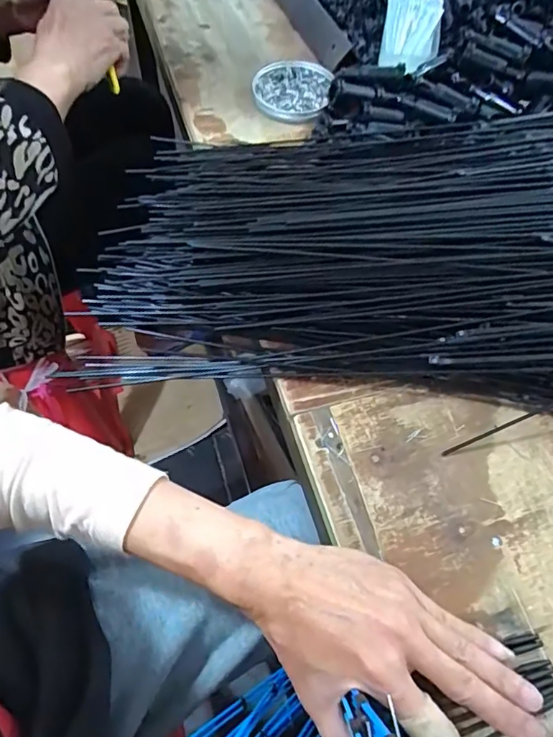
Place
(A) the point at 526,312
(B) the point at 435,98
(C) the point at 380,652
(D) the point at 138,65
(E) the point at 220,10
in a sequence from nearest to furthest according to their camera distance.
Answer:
(C) the point at 380,652
(A) the point at 526,312
(B) the point at 435,98
(E) the point at 220,10
(D) the point at 138,65

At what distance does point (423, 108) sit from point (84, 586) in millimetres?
550

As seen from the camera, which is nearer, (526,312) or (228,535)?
(228,535)

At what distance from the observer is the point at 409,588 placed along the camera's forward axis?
0.31m

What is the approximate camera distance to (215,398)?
3.932ft

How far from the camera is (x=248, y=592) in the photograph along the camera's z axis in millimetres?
302

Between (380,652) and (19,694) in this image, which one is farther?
(19,694)

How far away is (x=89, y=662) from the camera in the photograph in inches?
14.69

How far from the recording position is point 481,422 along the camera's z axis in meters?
0.40

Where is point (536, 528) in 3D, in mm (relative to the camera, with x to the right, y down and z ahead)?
(178, 110, 354)

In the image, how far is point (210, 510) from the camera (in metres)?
0.33

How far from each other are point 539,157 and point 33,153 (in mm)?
447

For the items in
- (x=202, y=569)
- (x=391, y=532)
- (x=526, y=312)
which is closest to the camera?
(x=202, y=569)

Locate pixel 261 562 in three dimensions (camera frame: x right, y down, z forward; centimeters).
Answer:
(-0.9, 11.8, 30.7)

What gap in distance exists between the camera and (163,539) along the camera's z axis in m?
0.31

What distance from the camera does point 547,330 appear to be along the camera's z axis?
37.6 cm

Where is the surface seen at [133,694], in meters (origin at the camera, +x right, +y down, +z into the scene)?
(-0.108, 0.245, 0.372)

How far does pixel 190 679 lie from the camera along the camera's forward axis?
39.7 centimetres

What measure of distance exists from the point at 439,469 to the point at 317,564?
120 millimetres

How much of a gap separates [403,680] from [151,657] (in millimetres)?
204

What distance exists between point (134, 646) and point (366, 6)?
0.73m

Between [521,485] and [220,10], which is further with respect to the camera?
[220,10]

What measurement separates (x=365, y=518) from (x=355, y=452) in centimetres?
4.8
